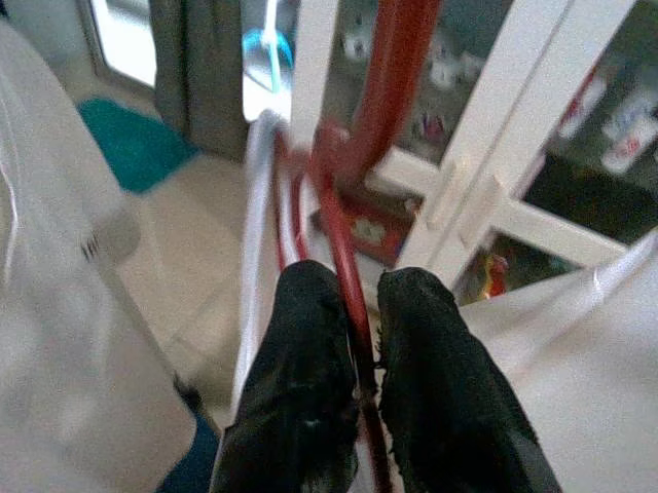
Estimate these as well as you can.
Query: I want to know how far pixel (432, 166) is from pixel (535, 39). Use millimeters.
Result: Straight line: 235 mm.
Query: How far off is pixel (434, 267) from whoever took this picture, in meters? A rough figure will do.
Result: That's 0.82 m.
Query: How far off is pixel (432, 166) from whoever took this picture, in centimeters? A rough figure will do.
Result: I'd estimate 70 cm.
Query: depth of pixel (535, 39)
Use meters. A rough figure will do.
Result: About 0.52 m.
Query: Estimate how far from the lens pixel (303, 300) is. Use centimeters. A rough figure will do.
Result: 8 cm.
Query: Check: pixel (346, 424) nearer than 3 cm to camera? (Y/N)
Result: N
